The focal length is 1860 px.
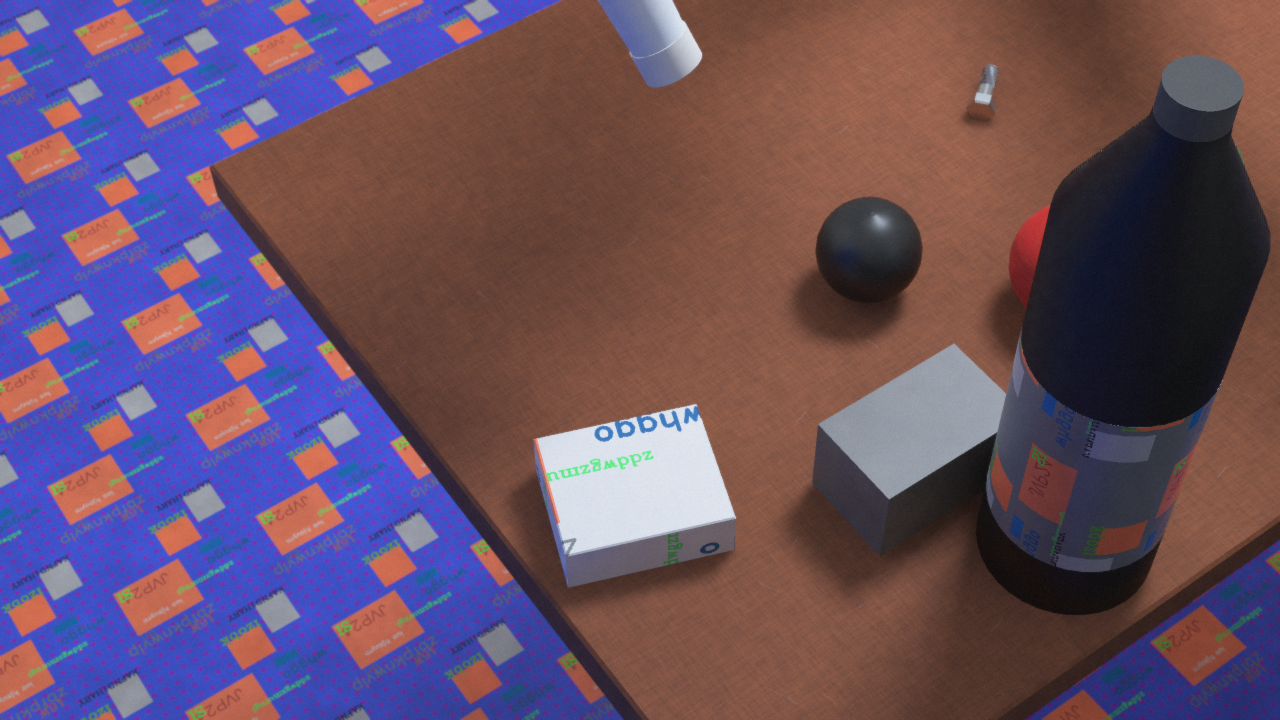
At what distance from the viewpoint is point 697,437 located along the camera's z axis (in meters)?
0.938

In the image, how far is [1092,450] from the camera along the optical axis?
80.2cm

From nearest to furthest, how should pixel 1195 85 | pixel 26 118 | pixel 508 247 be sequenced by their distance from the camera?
pixel 1195 85 → pixel 508 247 → pixel 26 118

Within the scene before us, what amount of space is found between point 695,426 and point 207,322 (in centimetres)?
118.9

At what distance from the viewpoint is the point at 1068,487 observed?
82.8 cm

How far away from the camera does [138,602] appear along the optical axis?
180.1cm

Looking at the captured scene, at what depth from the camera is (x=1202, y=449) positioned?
0.965 metres

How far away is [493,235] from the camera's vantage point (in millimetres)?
1065

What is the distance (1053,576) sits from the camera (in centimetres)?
88.3

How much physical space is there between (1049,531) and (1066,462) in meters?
0.054

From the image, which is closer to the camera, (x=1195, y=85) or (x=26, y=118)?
(x=1195, y=85)

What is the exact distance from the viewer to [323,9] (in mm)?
2334

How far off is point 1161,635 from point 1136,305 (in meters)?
1.116

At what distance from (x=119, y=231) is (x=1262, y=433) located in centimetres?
146.8

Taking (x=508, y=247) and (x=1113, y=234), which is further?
(x=508, y=247)

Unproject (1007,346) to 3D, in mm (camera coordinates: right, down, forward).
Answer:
(200, -7, 1010)

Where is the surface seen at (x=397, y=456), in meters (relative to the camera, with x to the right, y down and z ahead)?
(-0.249, 0.099, 1.904)
